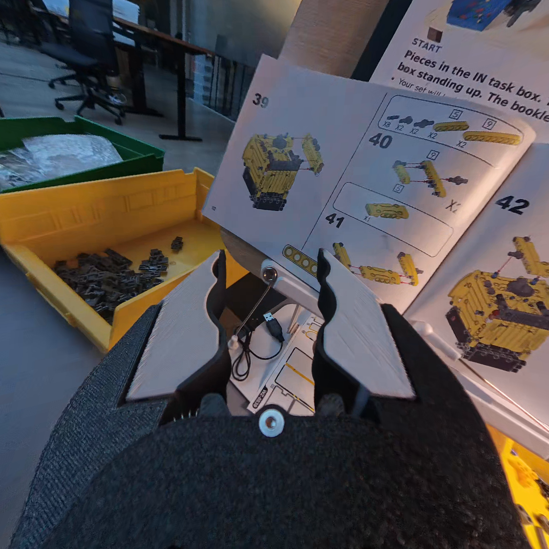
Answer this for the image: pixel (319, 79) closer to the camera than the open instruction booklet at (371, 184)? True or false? false
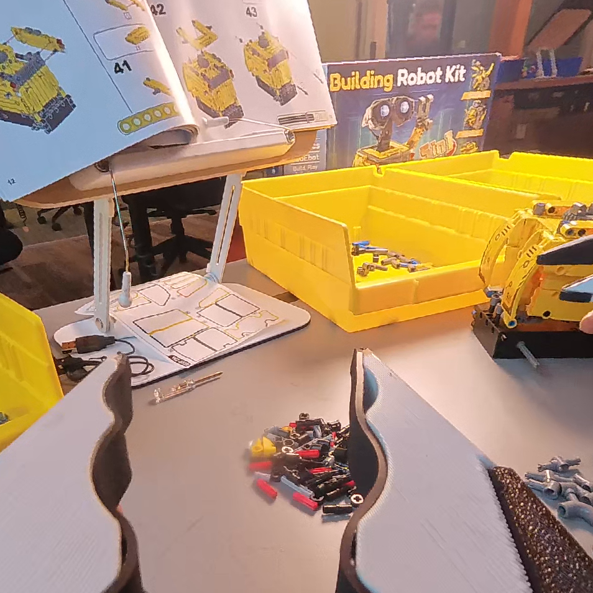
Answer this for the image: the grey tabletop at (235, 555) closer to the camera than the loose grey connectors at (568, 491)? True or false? true
